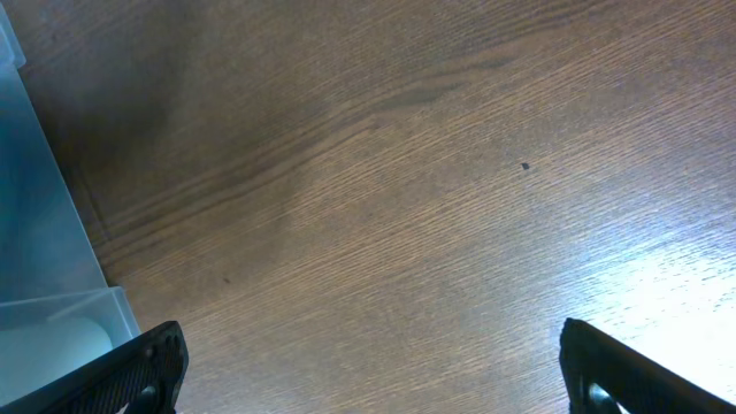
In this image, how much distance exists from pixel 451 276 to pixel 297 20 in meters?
0.218

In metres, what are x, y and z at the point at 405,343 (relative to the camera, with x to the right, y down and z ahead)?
(0.029, 0.098, 0.265)

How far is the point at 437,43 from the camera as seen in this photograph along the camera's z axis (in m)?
0.259

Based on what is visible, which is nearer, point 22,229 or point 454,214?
point 454,214

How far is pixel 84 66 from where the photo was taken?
0.304 m

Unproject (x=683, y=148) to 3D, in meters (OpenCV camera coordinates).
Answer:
(0.203, -0.037, 0.236)

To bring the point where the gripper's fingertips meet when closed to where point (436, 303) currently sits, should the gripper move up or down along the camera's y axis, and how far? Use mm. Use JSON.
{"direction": "down", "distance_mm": 33}

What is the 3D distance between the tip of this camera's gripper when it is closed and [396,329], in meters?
0.181

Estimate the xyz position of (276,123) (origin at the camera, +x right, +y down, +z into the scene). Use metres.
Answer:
(-0.066, -0.062, 0.278)

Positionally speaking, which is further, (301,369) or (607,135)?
(301,369)

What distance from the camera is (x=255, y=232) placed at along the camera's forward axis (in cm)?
28.2

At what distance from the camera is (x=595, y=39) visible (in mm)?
243

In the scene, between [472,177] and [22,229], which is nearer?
[472,177]

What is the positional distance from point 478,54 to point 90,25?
1.019 ft

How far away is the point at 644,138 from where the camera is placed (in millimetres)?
239

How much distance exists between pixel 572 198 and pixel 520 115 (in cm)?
6.5

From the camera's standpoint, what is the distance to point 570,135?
0.808 ft

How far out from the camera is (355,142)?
0.883 feet

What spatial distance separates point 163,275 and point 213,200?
0.073 metres

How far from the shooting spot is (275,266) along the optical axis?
280 millimetres

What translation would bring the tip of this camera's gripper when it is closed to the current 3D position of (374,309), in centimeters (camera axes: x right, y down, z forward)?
(0.7, 4.0, 17.4)

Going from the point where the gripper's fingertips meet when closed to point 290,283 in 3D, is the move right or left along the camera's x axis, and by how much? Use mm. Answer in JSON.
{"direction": "left", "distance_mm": 55}

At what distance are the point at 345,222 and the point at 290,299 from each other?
0.072 m

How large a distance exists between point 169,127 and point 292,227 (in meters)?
0.128

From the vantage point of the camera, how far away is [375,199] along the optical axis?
26.7 cm
